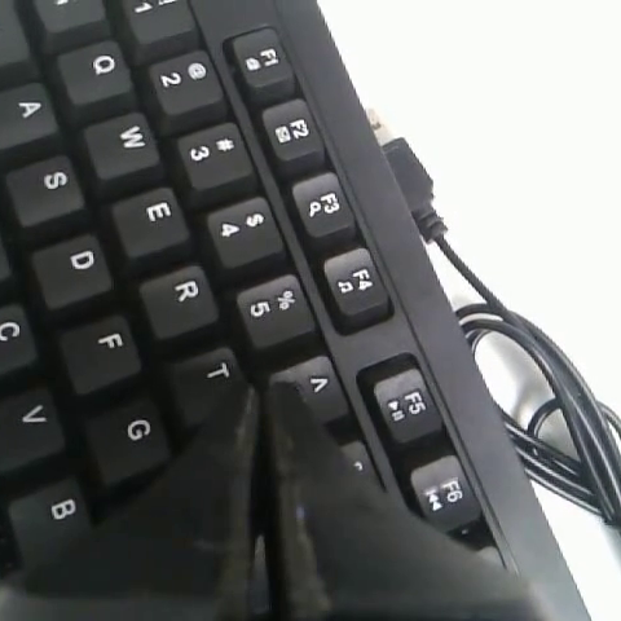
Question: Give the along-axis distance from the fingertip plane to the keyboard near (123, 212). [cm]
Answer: 3.7 cm

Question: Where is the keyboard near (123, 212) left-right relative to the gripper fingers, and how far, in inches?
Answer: 1.2 in left

